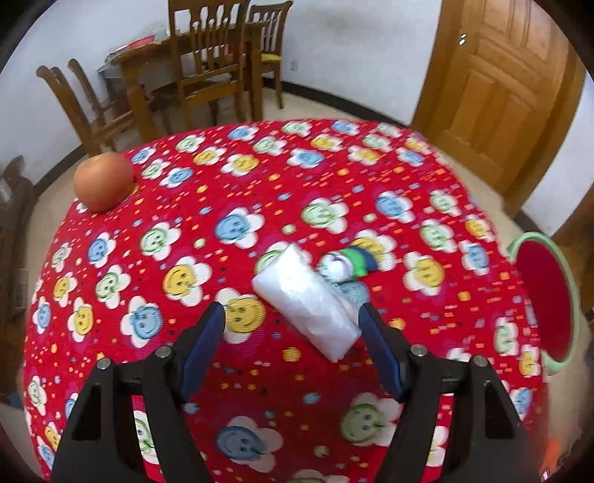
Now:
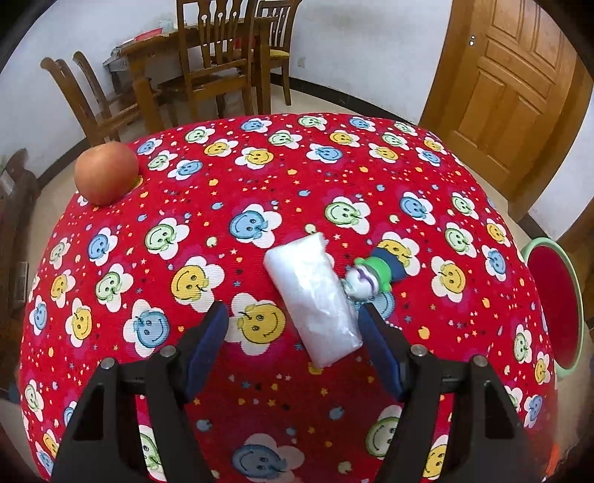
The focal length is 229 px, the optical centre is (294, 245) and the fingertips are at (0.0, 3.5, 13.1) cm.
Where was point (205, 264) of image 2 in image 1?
[193, 263]
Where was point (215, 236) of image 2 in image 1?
[203, 238]
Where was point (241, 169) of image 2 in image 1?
[227, 176]
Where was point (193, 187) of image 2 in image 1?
[184, 193]
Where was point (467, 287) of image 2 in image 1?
[443, 280]
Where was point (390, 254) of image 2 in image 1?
[364, 251]
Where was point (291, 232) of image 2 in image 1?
[272, 233]
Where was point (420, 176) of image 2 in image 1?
[399, 176]
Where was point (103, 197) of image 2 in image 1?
[101, 204]
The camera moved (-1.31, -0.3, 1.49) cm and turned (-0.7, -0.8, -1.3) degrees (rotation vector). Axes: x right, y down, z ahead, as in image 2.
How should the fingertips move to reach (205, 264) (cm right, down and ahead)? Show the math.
In image 1: (193, 263)
Lens distortion: small
With the camera's turn undone = (193, 263) rotated by (0.7, 0.8, 1.3) degrees = (197, 258)
Disparity in x = 197 − 205 = -8 px, too small to triangulate
Depth by eye ≈ 14.7 cm
Right of the camera ≈ -6.0 cm
Down from the camera ≈ 1.3 cm
Offset = (right, down, depth) − fingertips = (-6.0, 1.3, 14.7) − (0.0, 3.5, 13.1) = (-6.0, -2.2, 1.6) cm
If I closed now, would that point be between the fingertips? no
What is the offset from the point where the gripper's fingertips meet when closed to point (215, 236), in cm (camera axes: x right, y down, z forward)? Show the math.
In image 1: (203, 238)
Lens distortion: small
With the camera's turn undone = (203, 238) rotated by (0.7, 0.8, 1.3) degrees = (207, 233)
Disparity in x = 207 − 215 = -8 px, too small to triangulate
Depth by eye ≈ 16.1 cm
Right of the camera ≈ -5.8 cm
Down from the camera ≈ -0.7 cm
Offset = (right, down, depth) − fingertips = (-5.8, -0.7, 16.1) − (0.0, 3.5, 13.1) = (-5.8, -4.2, 3.0) cm
If I closed now, would that point be between the fingertips? no
